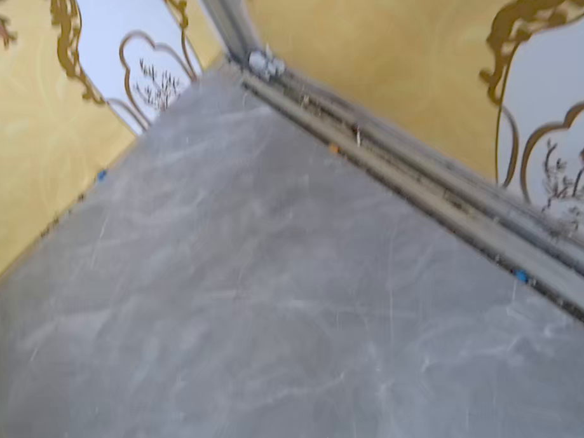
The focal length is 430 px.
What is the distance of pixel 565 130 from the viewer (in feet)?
1.011

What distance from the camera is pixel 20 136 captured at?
0.461m

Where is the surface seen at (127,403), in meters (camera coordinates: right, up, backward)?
(-0.147, -0.154, -0.362)

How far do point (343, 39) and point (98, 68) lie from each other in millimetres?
276

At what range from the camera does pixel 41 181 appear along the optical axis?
0.501 meters

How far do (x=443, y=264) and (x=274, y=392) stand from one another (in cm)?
15.9

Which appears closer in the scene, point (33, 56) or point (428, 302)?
point (428, 302)

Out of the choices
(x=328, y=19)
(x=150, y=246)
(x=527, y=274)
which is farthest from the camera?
(x=150, y=246)

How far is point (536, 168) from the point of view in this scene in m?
0.338

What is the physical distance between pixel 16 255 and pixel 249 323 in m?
0.359

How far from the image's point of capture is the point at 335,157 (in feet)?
1.405

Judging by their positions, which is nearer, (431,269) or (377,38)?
(431,269)

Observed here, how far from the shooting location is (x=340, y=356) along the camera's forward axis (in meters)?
0.329

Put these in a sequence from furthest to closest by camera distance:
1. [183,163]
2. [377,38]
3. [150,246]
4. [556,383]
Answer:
[183,163] → [150,246] → [377,38] → [556,383]

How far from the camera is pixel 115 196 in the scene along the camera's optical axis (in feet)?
1.656

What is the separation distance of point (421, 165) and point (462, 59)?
9.1cm

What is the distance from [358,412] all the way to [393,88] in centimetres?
25.6

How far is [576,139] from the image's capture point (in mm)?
306

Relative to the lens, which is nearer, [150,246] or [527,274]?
[527,274]

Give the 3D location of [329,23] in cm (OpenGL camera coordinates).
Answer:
(3.3, 16.8, -41.1)

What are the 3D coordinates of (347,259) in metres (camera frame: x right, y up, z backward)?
(0.045, -0.032, -0.368)

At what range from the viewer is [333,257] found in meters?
0.373

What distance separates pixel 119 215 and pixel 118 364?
17.1 cm
